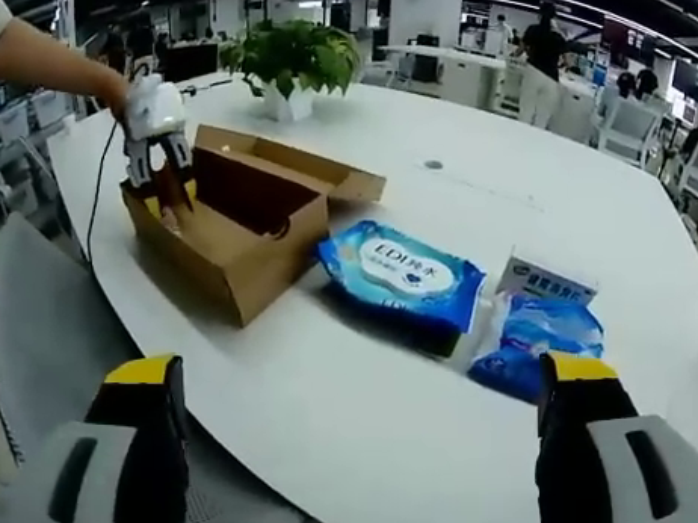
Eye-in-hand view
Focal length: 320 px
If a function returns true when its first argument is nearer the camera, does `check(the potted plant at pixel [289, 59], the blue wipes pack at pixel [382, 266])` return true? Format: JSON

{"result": "no"}

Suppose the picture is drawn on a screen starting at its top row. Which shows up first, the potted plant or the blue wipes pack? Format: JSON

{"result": "the potted plant"}

